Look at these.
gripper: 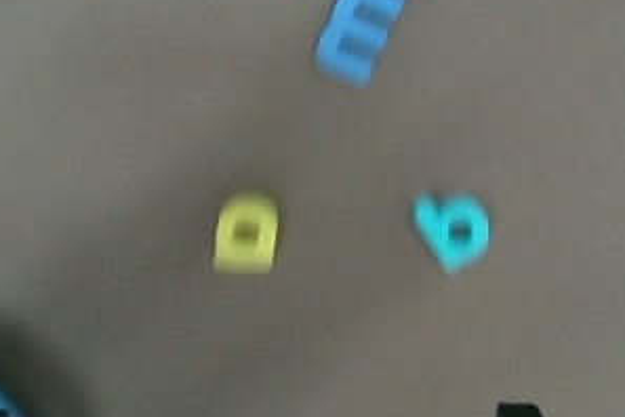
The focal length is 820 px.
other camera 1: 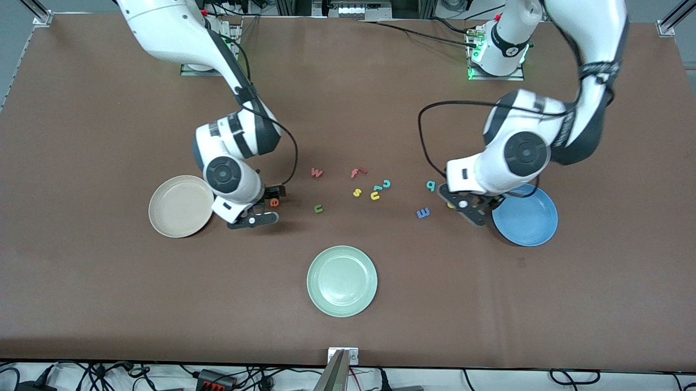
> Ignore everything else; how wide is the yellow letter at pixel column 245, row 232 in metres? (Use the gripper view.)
0.026
